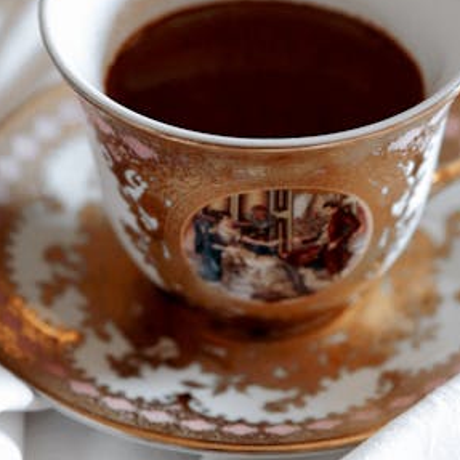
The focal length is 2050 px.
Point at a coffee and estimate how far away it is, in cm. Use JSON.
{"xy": [263, 71], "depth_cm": 44.1}
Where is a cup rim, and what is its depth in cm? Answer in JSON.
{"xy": [266, 145], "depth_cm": 38.6}
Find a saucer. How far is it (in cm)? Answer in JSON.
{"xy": [196, 366], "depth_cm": 42.5}
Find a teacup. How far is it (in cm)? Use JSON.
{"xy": [295, 185], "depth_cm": 40.1}
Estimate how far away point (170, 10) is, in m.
0.452
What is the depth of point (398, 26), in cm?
44.7
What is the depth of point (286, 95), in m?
0.436
